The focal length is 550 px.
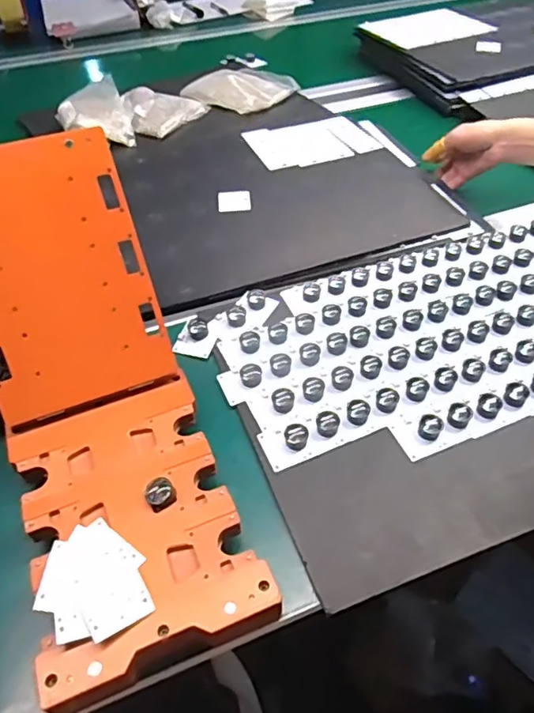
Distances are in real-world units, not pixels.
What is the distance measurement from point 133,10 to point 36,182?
117.9 cm

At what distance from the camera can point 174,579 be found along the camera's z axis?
404mm

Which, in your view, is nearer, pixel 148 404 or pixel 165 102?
pixel 148 404

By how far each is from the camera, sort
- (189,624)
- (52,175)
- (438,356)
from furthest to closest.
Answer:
(438,356)
(52,175)
(189,624)

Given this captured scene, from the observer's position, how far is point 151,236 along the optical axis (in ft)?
2.360

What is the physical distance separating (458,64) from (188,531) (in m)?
0.984

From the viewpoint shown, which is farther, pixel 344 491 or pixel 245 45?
pixel 245 45

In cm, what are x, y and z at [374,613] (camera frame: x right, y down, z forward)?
(16.5, 39.3, 83.7)

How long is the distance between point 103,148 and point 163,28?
3.571ft

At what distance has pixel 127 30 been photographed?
1356 mm

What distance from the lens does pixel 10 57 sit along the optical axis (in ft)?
4.118

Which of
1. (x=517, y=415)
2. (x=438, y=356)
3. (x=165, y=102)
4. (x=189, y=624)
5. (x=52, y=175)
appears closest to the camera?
(x=189, y=624)

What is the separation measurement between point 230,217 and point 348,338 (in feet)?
0.931

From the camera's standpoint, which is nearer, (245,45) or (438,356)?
(438,356)

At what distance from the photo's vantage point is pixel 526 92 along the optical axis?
99.0 cm

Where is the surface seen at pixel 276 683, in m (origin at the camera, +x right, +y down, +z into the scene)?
(0.015, 0.510, 0.852)

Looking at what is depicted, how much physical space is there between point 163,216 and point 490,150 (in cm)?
46.3

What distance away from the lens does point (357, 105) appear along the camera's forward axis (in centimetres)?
104.3

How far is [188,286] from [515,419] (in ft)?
1.268

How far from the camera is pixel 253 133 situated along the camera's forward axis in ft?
2.993

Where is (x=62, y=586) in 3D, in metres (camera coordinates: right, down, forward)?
(-0.145, 0.163, 0.387)

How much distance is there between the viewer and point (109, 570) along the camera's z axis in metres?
0.398

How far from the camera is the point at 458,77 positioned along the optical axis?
38.52 inches
